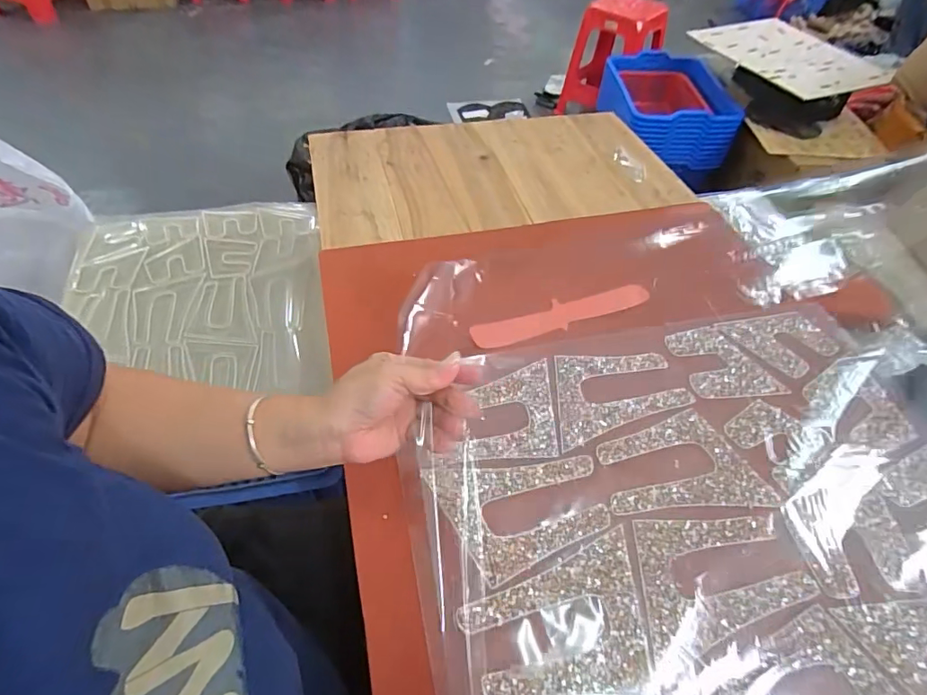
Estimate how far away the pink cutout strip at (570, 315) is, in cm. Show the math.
Endpoints: (473, 342), (645, 288)
Real size ≈ 22.0 cm
Size in the image = √((645 − 473)² + (342 − 288)²) = 180 px
Focal length ≈ 500 px
Depth = focal length × real size / size in the image = 500 × 22.0 / 180 = 61.1 cm
